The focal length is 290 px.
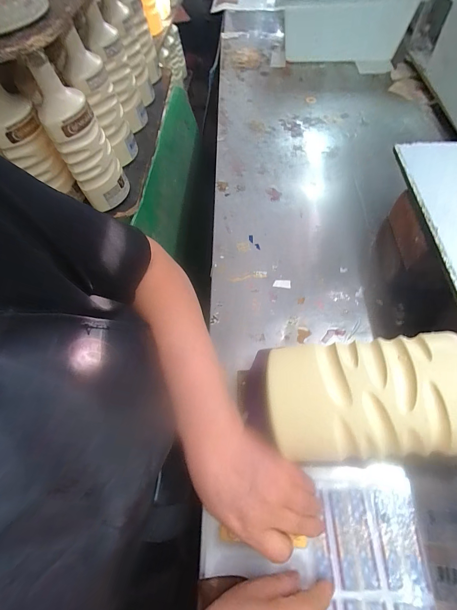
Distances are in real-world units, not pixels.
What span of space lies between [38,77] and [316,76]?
70.9 cm

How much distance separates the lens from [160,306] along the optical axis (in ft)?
1.037

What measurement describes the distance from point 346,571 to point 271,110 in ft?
2.898

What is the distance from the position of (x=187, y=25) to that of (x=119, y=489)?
161.4 cm

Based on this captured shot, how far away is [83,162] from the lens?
0.472 m

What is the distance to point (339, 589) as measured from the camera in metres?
0.288

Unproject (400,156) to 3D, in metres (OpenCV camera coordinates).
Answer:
(0.267, -0.230, 0.445)

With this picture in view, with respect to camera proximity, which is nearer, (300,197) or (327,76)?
(300,197)

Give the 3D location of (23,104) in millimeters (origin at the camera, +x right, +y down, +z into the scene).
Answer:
(-306, -298, 427)

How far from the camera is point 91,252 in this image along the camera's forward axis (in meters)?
0.257

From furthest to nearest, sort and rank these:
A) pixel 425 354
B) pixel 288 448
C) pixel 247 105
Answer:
pixel 247 105 > pixel 288 448 > pixel 425 354

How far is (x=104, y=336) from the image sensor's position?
0.241 m

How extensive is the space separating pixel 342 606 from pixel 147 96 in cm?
93.6

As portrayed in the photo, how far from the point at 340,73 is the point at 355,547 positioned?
3.342 feet

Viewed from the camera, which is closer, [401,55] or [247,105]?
[247,105]

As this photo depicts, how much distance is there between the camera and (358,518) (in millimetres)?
317

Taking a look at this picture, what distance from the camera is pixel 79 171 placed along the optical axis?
0.483 m

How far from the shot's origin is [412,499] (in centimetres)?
32.2

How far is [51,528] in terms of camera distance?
0.174 m

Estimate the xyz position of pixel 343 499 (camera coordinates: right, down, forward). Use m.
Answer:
(0.131, 0.221, 0.325)

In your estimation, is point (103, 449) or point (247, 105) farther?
point (247, 105)

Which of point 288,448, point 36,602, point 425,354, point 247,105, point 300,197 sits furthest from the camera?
point 247,105

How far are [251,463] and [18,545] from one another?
7.06 inches
